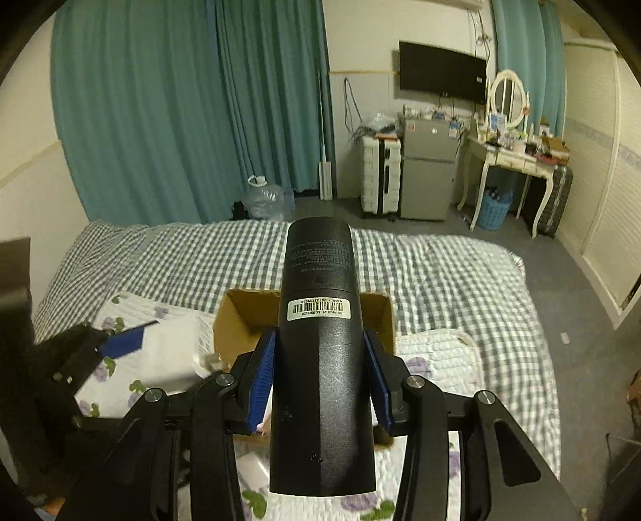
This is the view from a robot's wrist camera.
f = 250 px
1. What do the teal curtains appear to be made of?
Fabric
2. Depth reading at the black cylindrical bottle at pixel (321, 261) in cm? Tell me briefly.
Depth: 12.4 centimeters.
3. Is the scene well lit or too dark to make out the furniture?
Well lit
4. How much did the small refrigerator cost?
The photo cannot show that.
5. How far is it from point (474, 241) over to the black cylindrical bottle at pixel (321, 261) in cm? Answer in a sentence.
My estimate is 54.4 centimeters.
